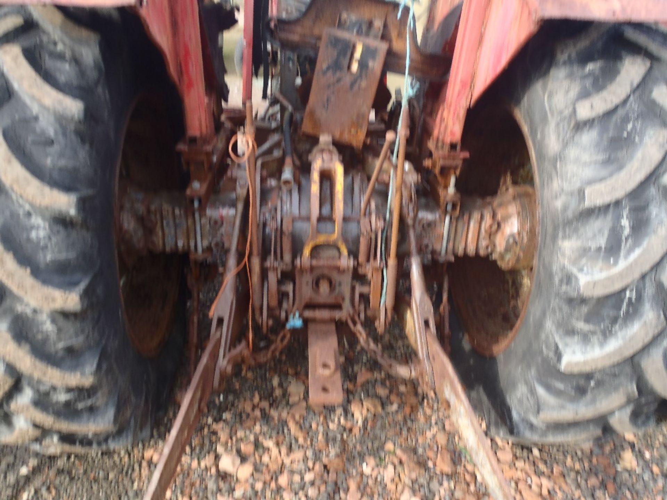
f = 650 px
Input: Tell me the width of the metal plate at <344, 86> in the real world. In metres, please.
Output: Around 0.189 m, I'd say.
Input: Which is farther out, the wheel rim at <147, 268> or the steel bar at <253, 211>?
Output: It's the wheel rim.
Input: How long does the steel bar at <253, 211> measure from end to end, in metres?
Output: 0.658 m or so.
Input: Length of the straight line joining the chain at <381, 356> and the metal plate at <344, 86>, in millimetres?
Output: That's roughly 805 mm.
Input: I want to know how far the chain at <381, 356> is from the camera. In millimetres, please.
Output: Roughly 1802 mm.
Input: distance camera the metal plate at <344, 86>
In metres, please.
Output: About 1.954 m.
